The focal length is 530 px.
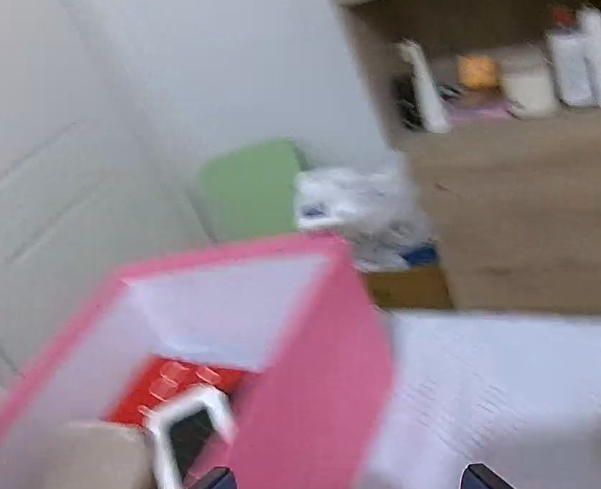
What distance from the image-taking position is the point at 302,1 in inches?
52.51

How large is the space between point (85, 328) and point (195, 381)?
9.3 cm

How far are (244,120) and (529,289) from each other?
98.3 centimetres

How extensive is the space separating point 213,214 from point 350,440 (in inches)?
63.78

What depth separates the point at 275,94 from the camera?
154.7 cm

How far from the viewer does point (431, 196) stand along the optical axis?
1090 mm

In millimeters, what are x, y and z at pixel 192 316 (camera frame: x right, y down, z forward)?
(-84, 54, 413)

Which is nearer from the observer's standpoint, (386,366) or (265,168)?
(386,366)

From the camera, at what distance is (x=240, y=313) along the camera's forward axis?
387 millimetres

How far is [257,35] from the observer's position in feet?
4.76

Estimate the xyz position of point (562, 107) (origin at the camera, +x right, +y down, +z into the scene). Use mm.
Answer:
(491, -286, 935)

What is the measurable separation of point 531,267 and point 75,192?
4.026 feet

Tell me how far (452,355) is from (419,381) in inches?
1.21

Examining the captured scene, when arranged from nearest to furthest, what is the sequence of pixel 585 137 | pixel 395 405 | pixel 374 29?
1. pixel 395 405
2. pixel 585 137
3. pixel 374 29

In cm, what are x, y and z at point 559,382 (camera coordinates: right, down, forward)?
(15.9, 8.0, 29.6)

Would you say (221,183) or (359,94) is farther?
(221,183)

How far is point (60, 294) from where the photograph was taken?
1390 mm

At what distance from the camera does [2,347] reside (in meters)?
1.21

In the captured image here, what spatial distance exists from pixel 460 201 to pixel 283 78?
27.25 inches

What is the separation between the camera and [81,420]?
1.184ft

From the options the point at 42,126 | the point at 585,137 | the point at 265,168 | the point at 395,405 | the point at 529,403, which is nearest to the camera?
the point at 529,403

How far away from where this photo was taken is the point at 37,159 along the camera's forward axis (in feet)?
4.51

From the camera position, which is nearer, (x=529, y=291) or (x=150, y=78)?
(x=529, y=291)
